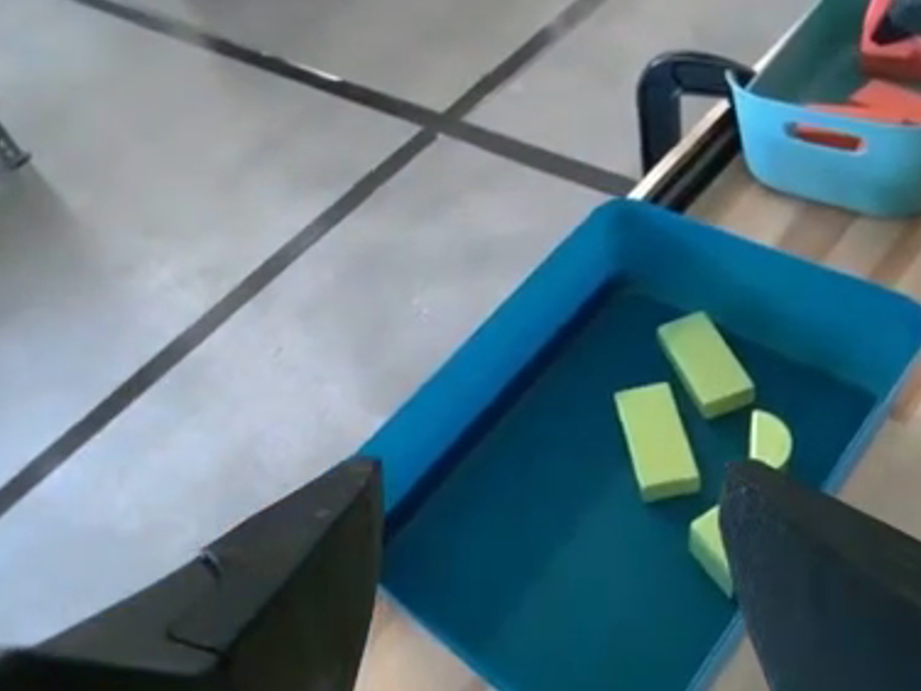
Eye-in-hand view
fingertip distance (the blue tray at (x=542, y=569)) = 11.7 inches.
